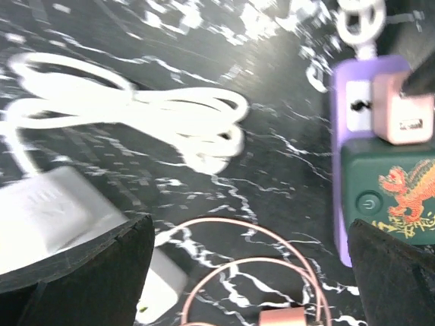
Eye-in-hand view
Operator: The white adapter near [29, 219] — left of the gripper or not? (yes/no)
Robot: Yes
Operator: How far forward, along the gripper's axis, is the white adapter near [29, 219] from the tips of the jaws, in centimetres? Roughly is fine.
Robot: The along-axis distance from the fingertips to the white adapter near [29, 219] works out to 4 centimetres.
